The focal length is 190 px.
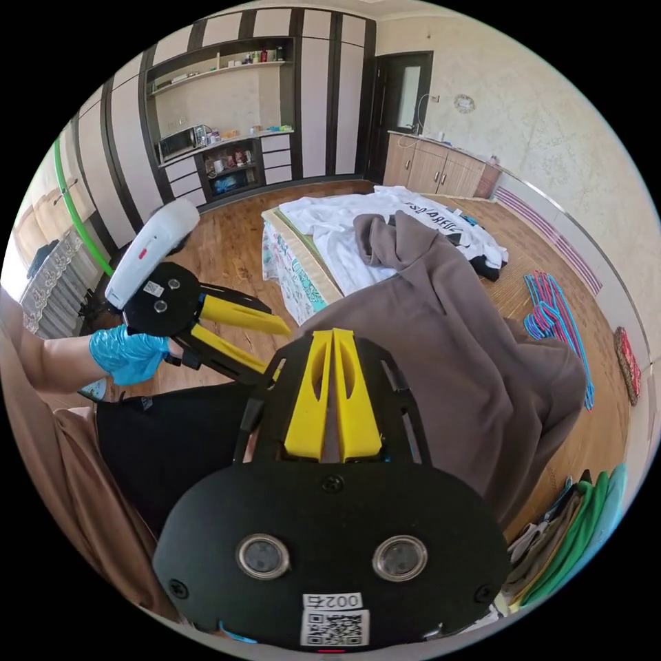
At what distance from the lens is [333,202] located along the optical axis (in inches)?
24.87

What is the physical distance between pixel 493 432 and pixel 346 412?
310 mm

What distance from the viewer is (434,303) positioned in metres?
0.342

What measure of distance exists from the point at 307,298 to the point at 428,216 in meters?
0.589

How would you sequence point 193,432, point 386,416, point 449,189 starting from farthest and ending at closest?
1. point 449,189
2. point 193,432
3. point 386,416

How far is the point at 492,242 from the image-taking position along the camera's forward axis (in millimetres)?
531

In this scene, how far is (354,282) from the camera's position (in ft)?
1.320

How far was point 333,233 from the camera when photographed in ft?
1.500

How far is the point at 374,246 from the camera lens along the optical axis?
40.2 cm

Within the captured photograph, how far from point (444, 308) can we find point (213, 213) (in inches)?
113.33

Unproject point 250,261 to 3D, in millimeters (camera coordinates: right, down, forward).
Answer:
(-638, -573, 1353)

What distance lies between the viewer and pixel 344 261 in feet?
1.419

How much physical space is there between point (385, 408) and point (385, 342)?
9.32 inches

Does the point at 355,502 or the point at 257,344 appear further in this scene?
the point at 257,344

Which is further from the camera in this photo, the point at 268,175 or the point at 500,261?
the point at 268,175

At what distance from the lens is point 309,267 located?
17.13 inches

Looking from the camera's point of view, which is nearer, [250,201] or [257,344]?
[257,344]

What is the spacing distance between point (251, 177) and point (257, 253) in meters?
1.876

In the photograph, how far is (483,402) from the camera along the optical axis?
0.242 metres

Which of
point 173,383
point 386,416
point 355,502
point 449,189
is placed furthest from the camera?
point 449,189

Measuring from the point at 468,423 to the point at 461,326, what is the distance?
6.73 inches

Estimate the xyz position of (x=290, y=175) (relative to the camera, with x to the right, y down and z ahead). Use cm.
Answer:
(-61.3, -230.4, 219.5)

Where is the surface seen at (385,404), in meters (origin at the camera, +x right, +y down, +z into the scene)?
(0.021, 0.028, 0.074)
